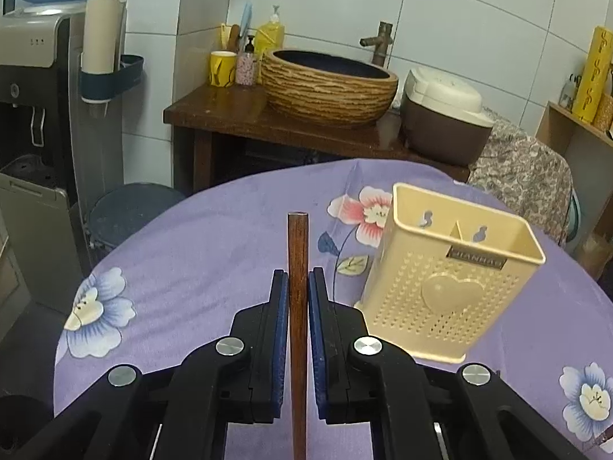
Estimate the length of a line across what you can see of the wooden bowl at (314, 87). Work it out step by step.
True span ≈ 33.4 cm
Opposite edges: (262, 76), (390, 102)
Span in pixels = √((390 - 262)² + (102 - 76)²) = 131 px
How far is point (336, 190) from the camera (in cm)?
57.2
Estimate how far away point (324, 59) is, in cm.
107.0
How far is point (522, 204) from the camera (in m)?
0.789
